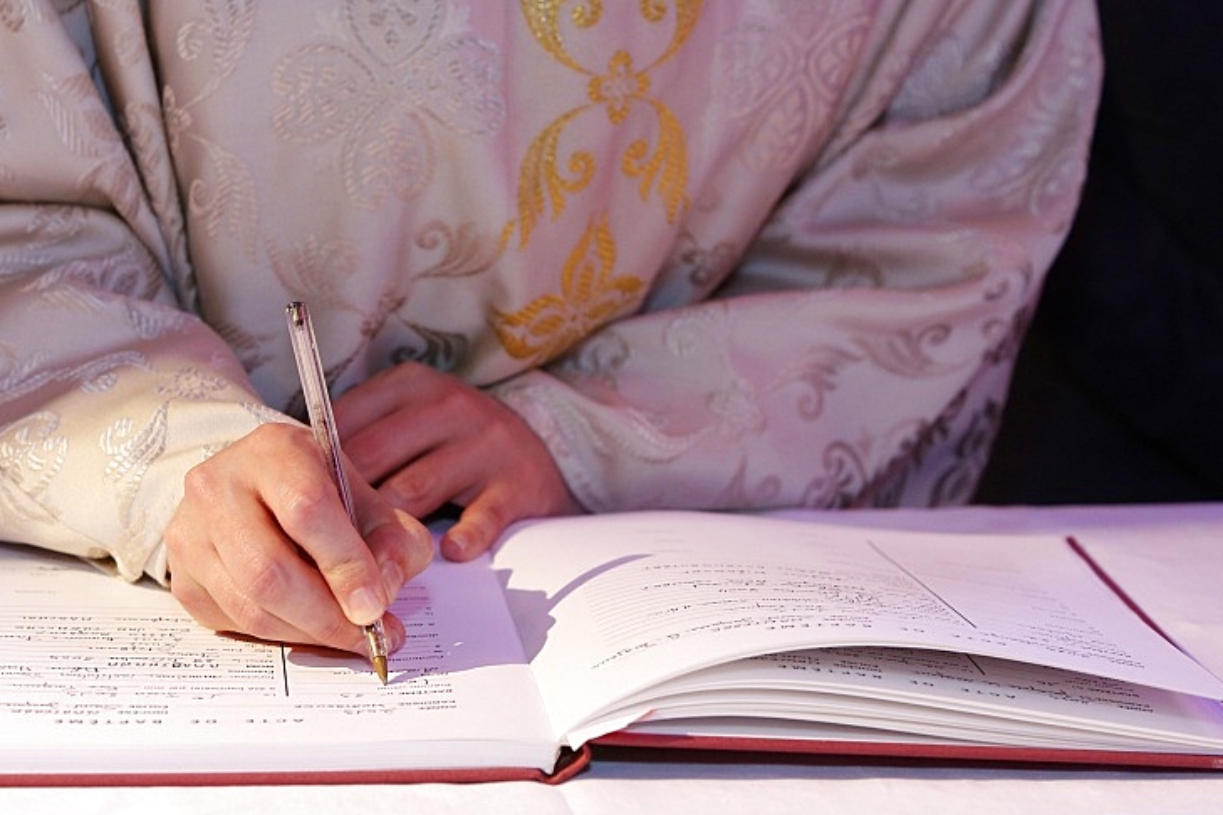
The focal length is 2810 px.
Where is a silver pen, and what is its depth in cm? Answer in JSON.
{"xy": [327, 445], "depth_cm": 89.7}
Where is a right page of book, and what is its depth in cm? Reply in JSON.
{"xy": [806, 602], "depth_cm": 87.9}
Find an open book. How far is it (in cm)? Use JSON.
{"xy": [515, 664], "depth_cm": 87.2}
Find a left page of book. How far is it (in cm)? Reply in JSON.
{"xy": [151, 676], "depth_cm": 86.0}
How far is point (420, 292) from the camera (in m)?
1.112
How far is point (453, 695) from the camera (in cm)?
85.3
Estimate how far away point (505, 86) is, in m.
1.085
